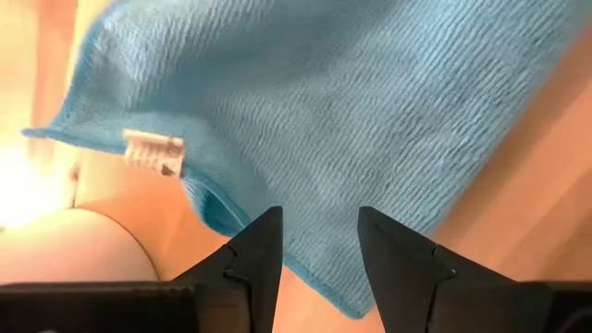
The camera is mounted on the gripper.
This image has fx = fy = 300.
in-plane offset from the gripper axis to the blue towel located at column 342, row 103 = 0.3 inches right, 1.5 inches up.
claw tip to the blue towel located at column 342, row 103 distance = 1.9 inches.
